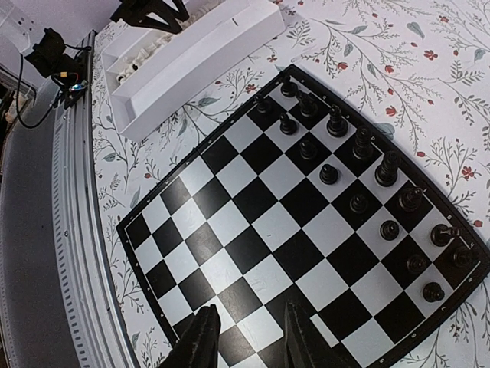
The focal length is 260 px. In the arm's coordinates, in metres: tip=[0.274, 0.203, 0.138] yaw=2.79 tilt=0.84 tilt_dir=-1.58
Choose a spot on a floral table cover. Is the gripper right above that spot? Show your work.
Floral table cover: pixel (407, 61)
Going straight down, the gripper lands at: (299, 290)
Gap right in the image ~ 0.145 m
Gap up in the image ~ 0.216 m
Image right, in the arm's axes = (cos(yaw), sin(yaw)) = (cos(2.79), sin(2.79)) = (-0.939, 0.344)
Image up, in the arm's axes = (-sin(yaw), cos(yaw)) = (-0.344, -0.939)
Move = gap right * image right + gap up * image up = 0.145 * (-0.939, 0.344) + 0.216 * (-0.344, -0.939) = (-0.210, -0.153) m
Target = tip + move = (0.274, 0.203) + (-0.210, -0.153) = (0.064, 0.050) m
Distance to move = sqrt((-0.210)**2 + (-0.153)**2) = 0.260 m
Lined up (within 0.02 m)? 0.260 >= 0.02, so no
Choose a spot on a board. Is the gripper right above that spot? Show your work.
Board: pixel (243, 233)
Going straight down, the gripper lands at: (299, 290)
Gap right in the image ~ -0.047 m
Gap up in the image ~ 0.051 m
Image right, in the arm's axes = (cos(yaw), sin(yaw)) = (cos(2.79), sin(2.79)) = (-0.939, 0.344)
Image up, in the arm's axes = (-sin(yaw), cos(yaw)) = (-0.344, -0.939)
Move = gap right * image right + gap up * image up = -0.047 * (-0.939, 0.344) + 0.051 * (-0.344, -0.939) = (0.027, -0.064) m
Target = tip + move = (0.274, 0.203) + (0.027, -0.064) = (0.301, 0.139) m
Distance to move = sqrt(0.027**2 + (-0.064)**2) = 0.069 m
Lined up (within 0.02 m)? 0.069 >= 0.02, so no
